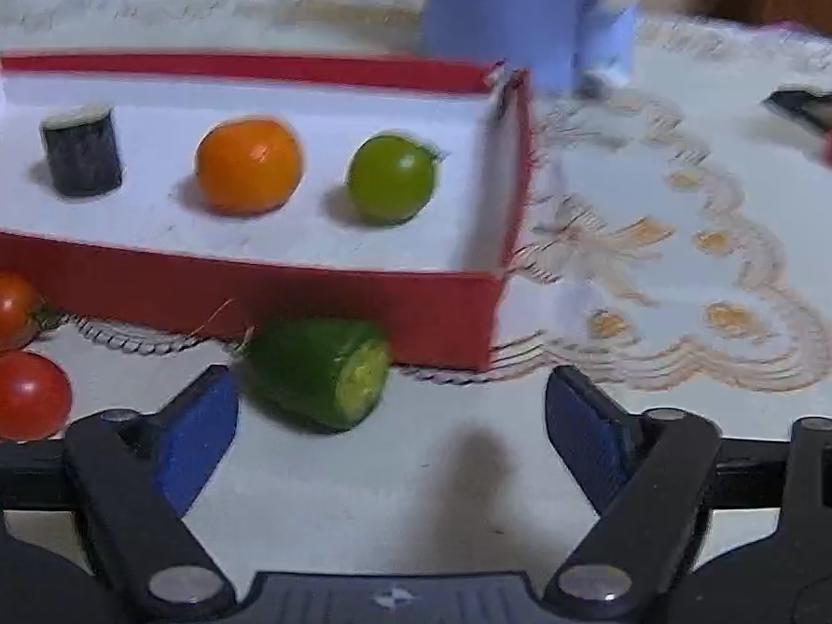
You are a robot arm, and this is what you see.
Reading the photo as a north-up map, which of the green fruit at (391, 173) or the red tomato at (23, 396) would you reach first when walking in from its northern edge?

The green fruit.

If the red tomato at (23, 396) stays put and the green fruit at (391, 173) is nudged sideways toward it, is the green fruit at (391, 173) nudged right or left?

Left.

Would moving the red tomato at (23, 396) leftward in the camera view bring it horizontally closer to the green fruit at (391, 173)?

No.

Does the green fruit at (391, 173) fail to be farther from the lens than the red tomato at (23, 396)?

No.

